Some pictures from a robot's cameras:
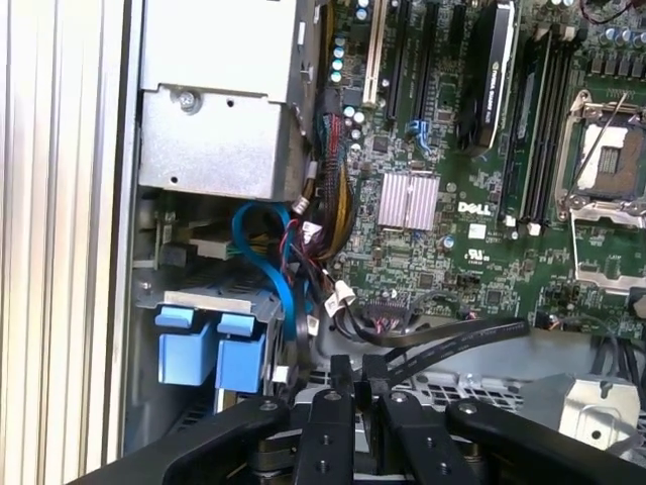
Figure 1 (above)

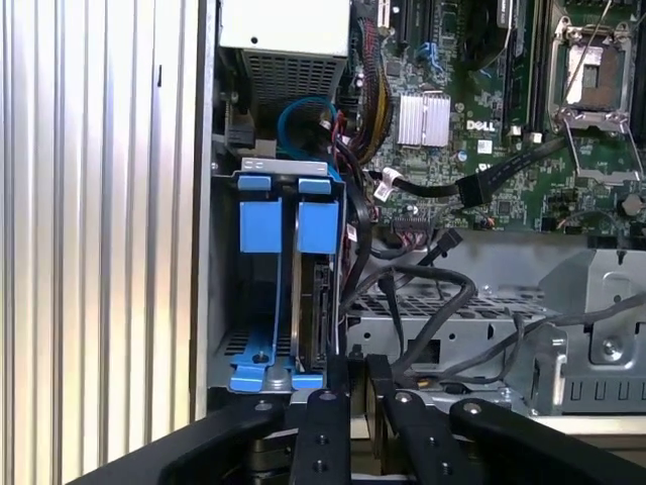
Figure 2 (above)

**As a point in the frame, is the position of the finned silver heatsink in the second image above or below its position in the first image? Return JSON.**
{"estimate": "above"}

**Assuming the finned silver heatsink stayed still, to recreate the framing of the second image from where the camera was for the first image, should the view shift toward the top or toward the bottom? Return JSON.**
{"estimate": "toward the bottom"}

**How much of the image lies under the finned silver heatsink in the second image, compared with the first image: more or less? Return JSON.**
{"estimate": "more"}

